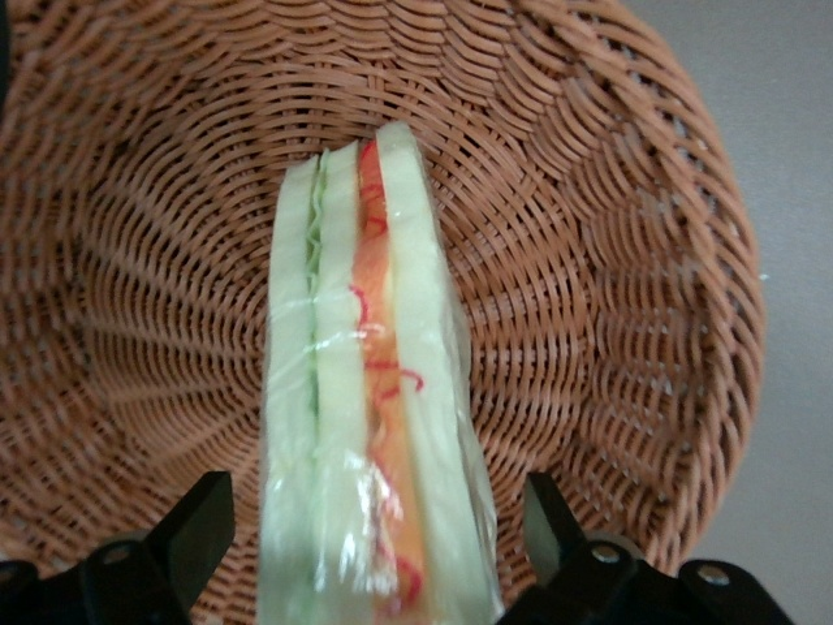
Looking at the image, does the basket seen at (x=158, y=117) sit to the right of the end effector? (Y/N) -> N.
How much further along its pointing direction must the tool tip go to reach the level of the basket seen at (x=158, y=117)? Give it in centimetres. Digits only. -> 4.6
